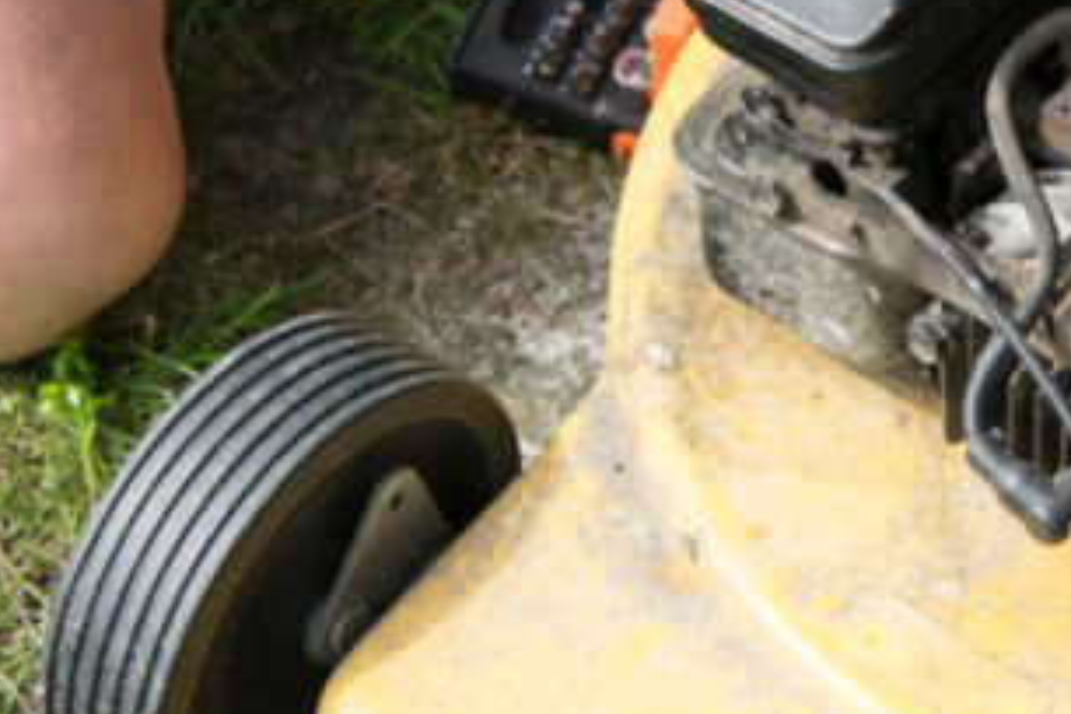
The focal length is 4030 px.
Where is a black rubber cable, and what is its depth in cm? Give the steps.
Location: (992, 369)
Opposite edges: (1027, 33), (1027, 530)
Apparent size = 530 - 33 = 497 px
True size ~ 15.9 cm
Distance = focal length * true size / apparent size = 4030 * 15.9 / 497 = 128.9 cm
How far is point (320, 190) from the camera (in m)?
1.800
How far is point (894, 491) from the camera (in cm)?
141.0
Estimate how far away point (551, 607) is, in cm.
139.3
